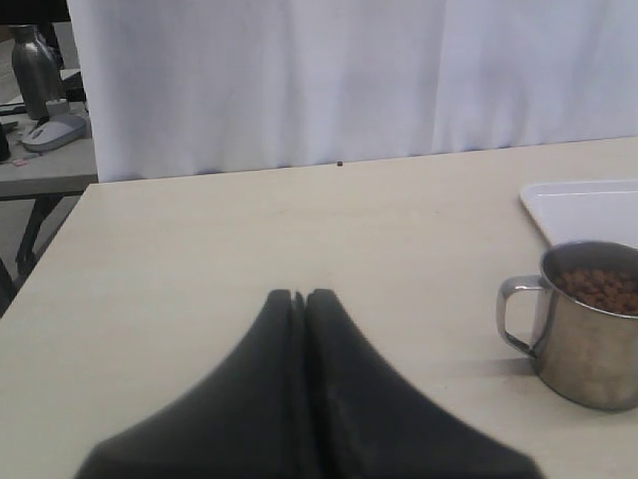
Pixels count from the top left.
Input: Next, the distance between pixel (114,38) and pixel (18,307). Report lengths in cm.
Output: 30.1 centimetres
Input: So how far away from us is pixel (99,434) in this picture? Report lengths in cm.
Output: 34.3 centimetres
Input: If I'm looking through this camera, how far away is pixel (319,386)? Report lengths in cm.
Output: 8.1 centimetres
Input: What's the camera depth reading for pixel (18,307)? Report lengths in cm.
Output: 46.0 centimetres
Input: For the log: distance between pixel (319,386) and pixel (492,336)? Report lengths in cm.
Output: 35.0 centimetres
Input: Please give distance of pixel (539,428) from pixel (99,434). Report lengths in cm.
Output: 27.7 centimetres
Input: Which is the far one, pixel (114,38) or pixel (539,428)?
Output: pixel (114,38)
